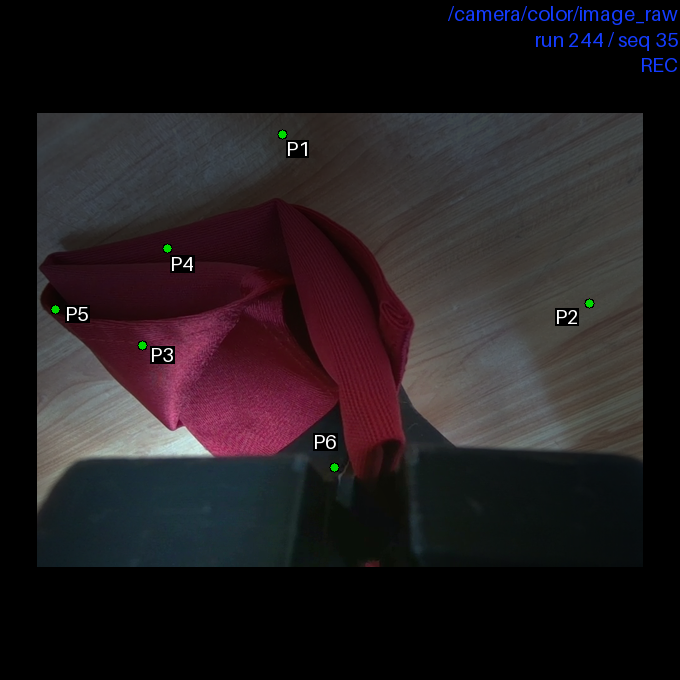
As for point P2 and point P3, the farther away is point P2.
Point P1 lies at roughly 4 inches from the camera.
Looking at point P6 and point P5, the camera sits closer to point P6.
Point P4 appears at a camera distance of 5 inches.
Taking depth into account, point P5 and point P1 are 3 inches apart.
